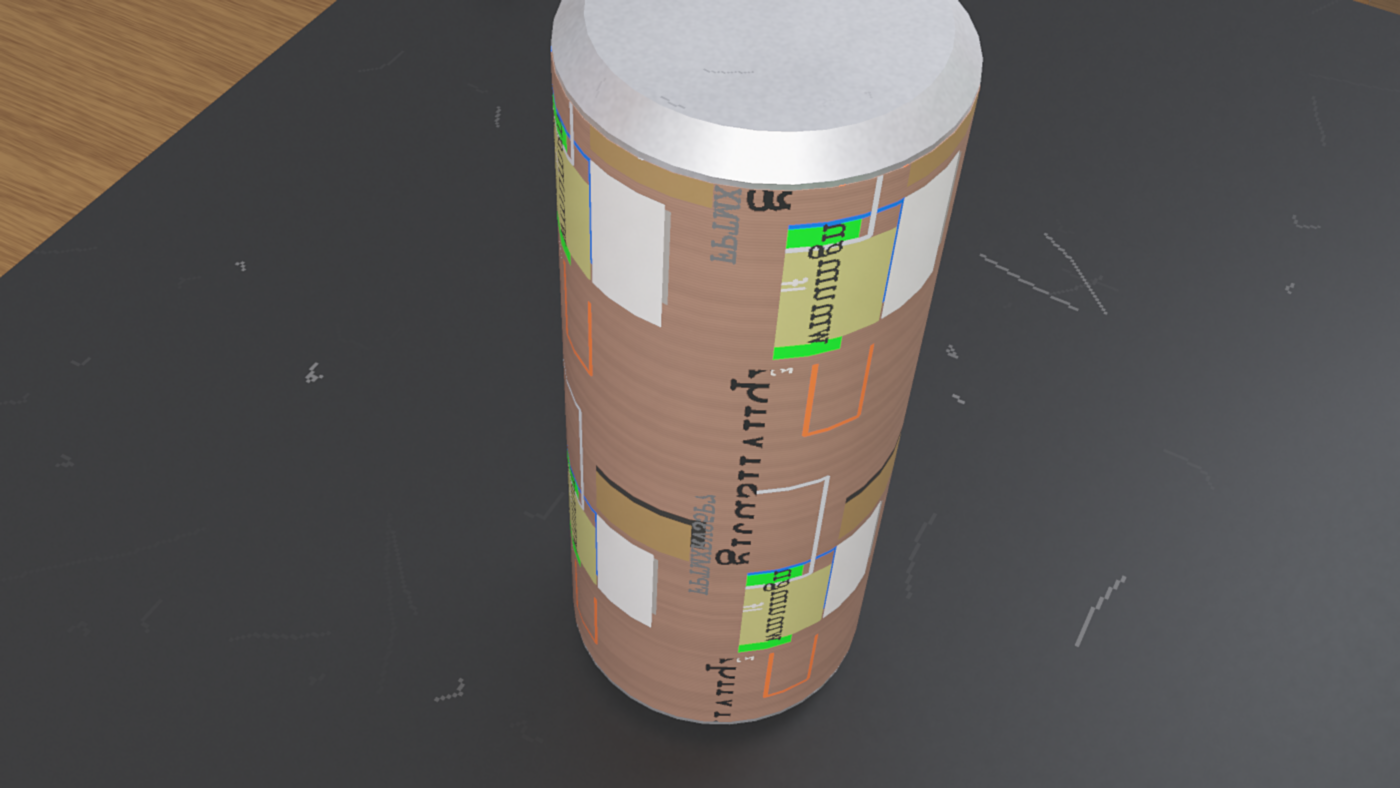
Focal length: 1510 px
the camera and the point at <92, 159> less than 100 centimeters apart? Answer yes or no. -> No
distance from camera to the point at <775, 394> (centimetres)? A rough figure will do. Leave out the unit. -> 20
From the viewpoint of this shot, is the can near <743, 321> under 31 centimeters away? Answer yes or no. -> Yes
